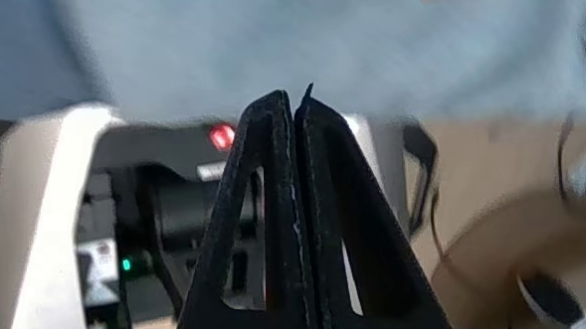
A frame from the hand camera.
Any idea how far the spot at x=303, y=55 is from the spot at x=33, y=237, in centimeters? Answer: Roughly 50.0 cm in a straight line.
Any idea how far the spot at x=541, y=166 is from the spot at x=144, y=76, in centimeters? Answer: Roughly 120.9 cm in a straight line.
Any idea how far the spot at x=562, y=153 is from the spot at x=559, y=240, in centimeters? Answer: Roughly 25.5 cm in a straight line.
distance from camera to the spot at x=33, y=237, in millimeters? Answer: 660 mm, roughly.
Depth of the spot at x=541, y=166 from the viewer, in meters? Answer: Roughly 1.321 m from the viewpoint.
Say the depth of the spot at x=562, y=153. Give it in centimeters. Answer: 131.6 cm or so.
